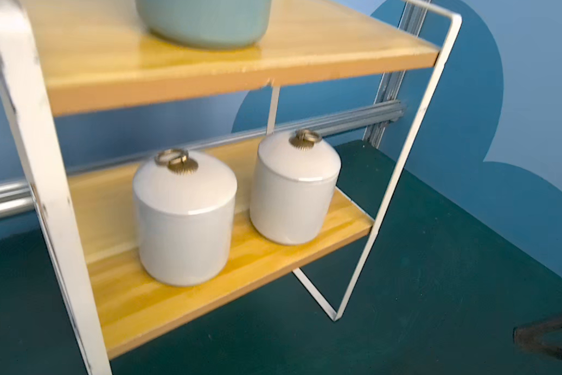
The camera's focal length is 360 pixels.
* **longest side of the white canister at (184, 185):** 0.10 m
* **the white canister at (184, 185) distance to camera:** 0.25 m
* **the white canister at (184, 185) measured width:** 0.07 m
